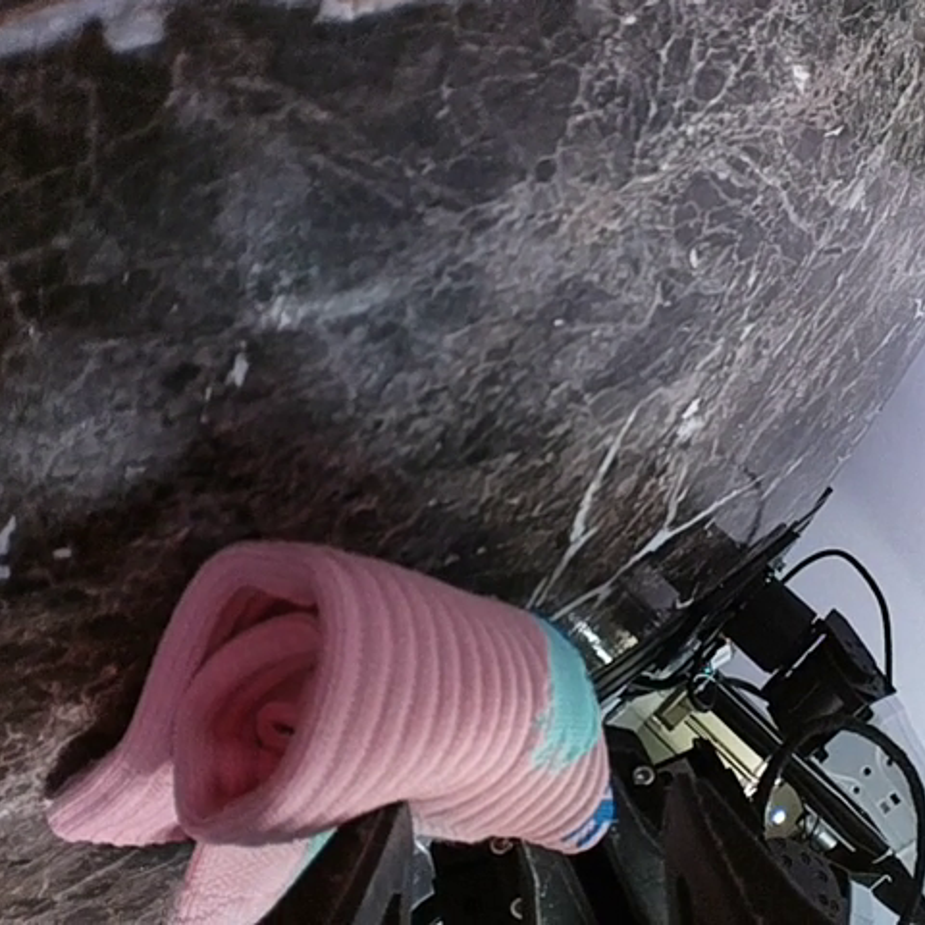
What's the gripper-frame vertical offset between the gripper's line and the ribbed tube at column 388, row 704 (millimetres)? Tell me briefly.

About 29 mm up.

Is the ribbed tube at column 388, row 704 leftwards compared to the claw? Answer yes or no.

Yes.

